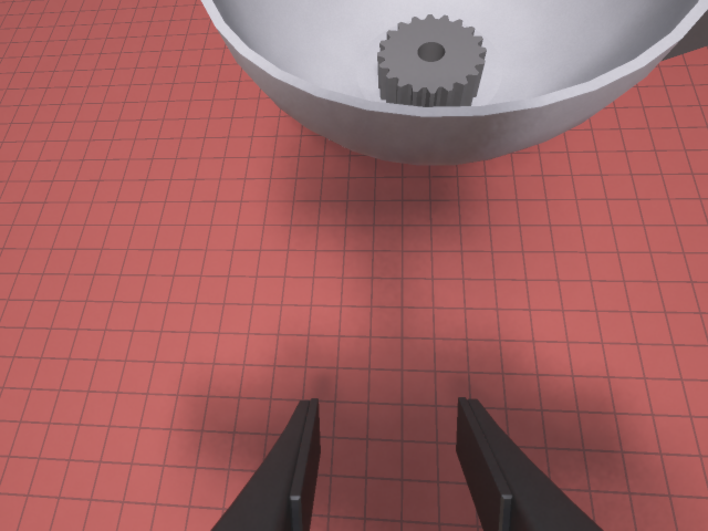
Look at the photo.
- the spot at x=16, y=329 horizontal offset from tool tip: 0.141m to the left
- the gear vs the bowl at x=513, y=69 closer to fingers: the gear
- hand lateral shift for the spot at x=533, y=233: 0.057m to the right
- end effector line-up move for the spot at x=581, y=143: 0.082m to the right; 0.084m up
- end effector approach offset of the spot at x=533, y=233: 0.048m
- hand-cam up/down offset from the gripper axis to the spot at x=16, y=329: 0.013m up
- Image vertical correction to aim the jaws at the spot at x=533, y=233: up
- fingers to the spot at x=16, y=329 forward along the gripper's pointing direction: 0.041m
